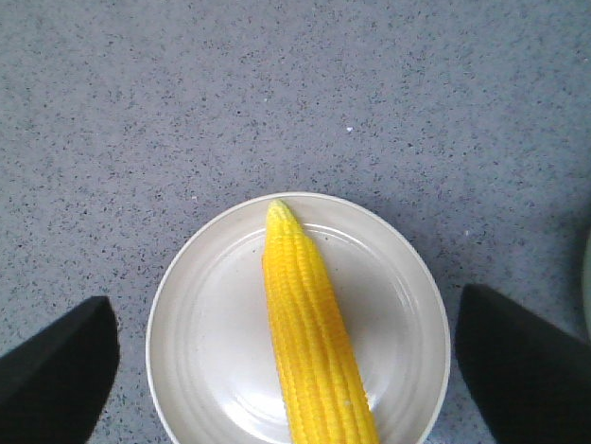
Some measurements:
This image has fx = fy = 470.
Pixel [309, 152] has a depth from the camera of 36.9 centimeters.
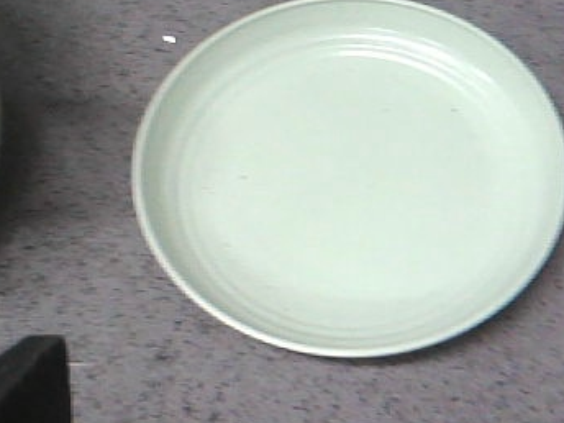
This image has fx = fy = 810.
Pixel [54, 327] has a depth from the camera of 36.9 centimeters.
